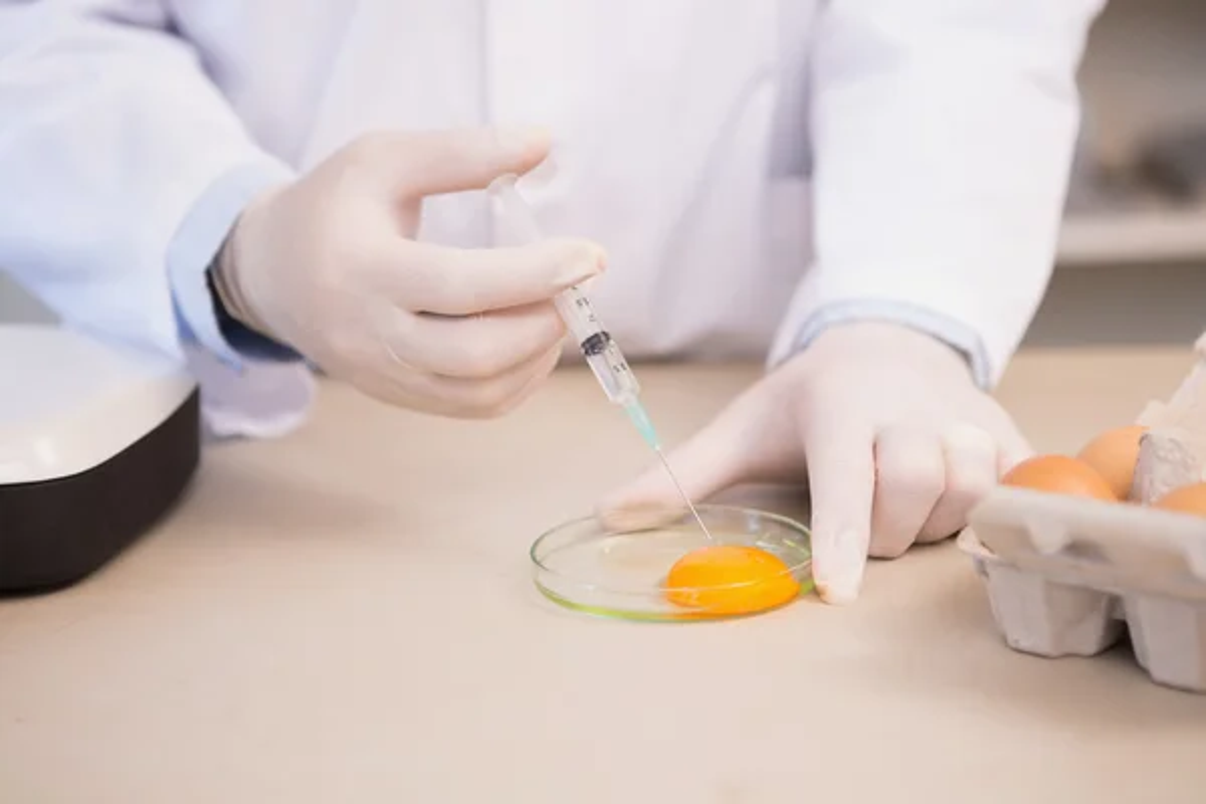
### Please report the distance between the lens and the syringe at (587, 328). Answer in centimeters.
Roughly 73.4 centimeters from the viewpoint.

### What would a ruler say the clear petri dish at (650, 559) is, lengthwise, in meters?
My estimate is 0.094 meters.

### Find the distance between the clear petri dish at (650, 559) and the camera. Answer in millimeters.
It's about 725 millimeters away.

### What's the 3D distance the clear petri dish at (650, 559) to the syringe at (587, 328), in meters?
I get 0.082 meters.

